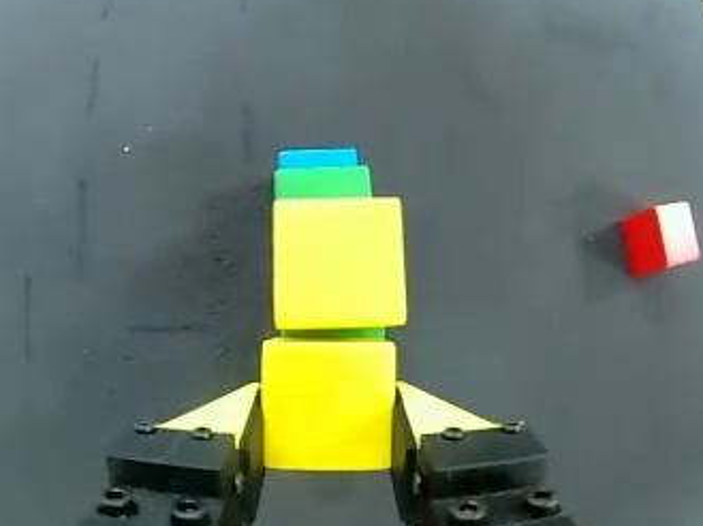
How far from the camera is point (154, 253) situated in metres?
0.19

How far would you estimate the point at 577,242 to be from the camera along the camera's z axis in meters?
0.21

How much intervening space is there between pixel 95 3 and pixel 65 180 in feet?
0.38

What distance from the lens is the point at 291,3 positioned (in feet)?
0.70

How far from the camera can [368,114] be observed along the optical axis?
0.675ft

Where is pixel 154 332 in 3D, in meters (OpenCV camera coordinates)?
(-0.086, 0.032, 0.183)

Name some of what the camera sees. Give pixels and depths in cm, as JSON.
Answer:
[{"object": "held yellow cube", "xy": [327, 385], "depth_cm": 10.2}]

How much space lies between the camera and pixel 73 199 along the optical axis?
0.614ft

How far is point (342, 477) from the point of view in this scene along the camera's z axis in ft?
0.59

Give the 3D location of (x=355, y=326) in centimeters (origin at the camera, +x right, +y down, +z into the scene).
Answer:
(0.1, 1.4, 10.0)

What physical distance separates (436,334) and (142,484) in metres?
0.15

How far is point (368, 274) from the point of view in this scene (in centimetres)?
10.1

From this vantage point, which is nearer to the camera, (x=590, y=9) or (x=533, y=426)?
(x=533, y=426)

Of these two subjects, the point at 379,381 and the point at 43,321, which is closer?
the point at 379,381

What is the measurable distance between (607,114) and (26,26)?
360mm

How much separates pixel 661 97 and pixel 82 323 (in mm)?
355

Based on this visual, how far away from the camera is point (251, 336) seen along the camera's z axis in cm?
18.7
